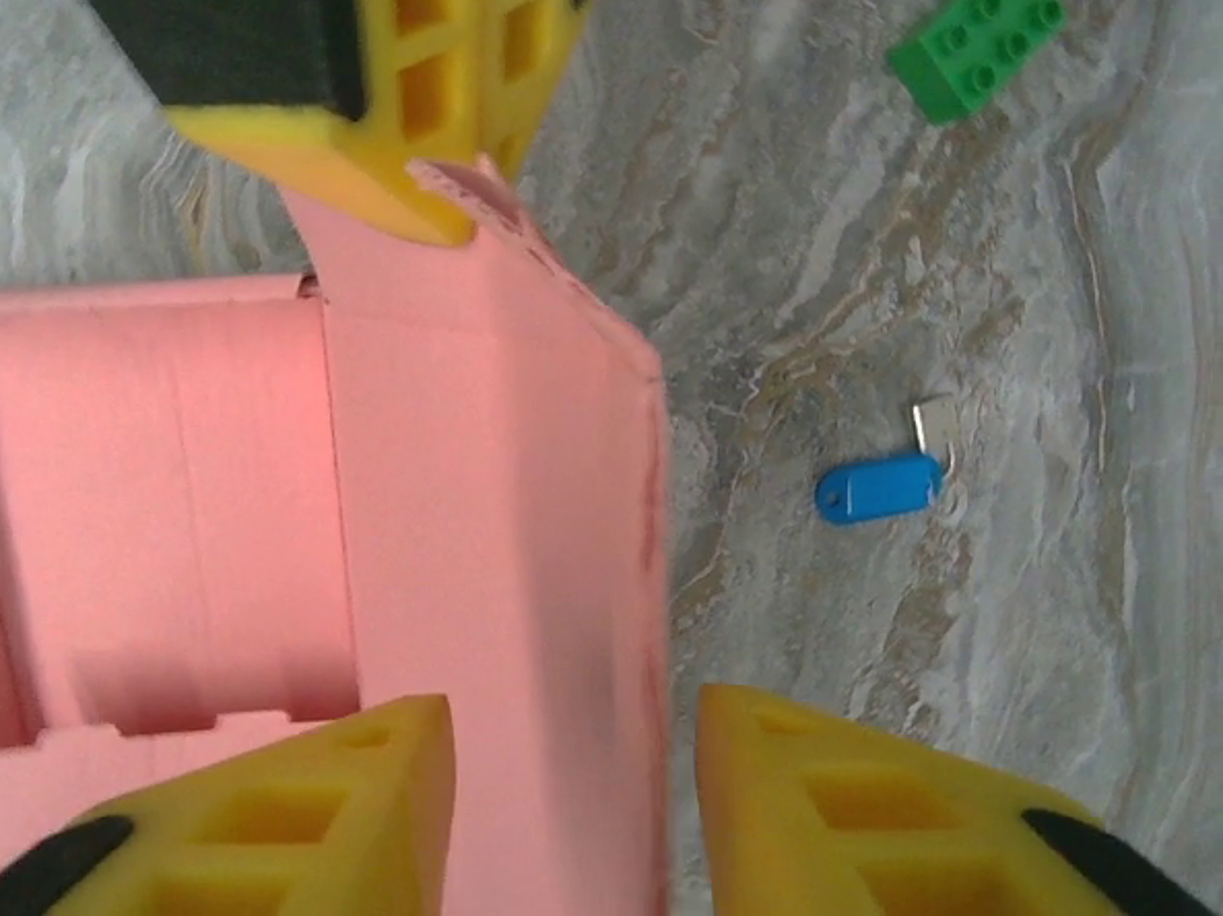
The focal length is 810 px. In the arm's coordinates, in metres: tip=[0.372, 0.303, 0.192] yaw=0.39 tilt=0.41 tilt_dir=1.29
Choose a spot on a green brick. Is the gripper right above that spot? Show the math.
Green brick: pixel (1005, 13)
Going straight down, the gripper lands at: (428, 472)
Error right in the image ~ 0.189 m
Error up in the image ~ 0.144 m
Image right, in the arm's axes = (cos(yaw), sin(yaw)) = (cos(0.39), sin(0.39)) = (0.925, 0.380)
Image up, in the arm's axes = (-sin(yaw), cos(yaw)) = (-0.380, 0.925)
Move = error right * image right + error up * image up = 0.189 * (0.925, 0.380) + 0.144 * (-0.380, 0.925) = (0.120, 0.205) m
New position = tip + move = (0.372, 0.303) + (0.120, 0.205) = (0.492, 0.508) m
Length of the move = sqrt(0.120**2 + 0.205**2) = 0.238 m
Lined up (within 0.02 m)? 0.238 >= 0.02, so no
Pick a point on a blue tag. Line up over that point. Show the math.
Blue tag: pixel (885, 487)
Going straight down, the gripper lands at: (428, 472)
Error right in the image ~ 0.163 m
Error up in the image ~ -0.015 m
Image right, in the arm's axes = (cos(yaw), sin(yaw)) = (cos(0.39), sin(0.39)) = (0.925, 0.380)
Image up, in the arm's axes = (-sin(yaw), cos(yaw)) = (-0.380, 0.925)
Move = error right * image right + error up * image up = 0.163 * (0.925, 0.380) + (-0.015) * (-0.380, 0.925) = (0.156, 0.048) m
New position = tip + move = (0.372, 0.303) + (0.156, 0.048) = (0.528, 0.351) m
Length of the move = sqrt(0.156**2 + 0.048**2) = 0.163 m
Lined up before moving (within 0.02 m)? 0.163 >= 0.02, so no
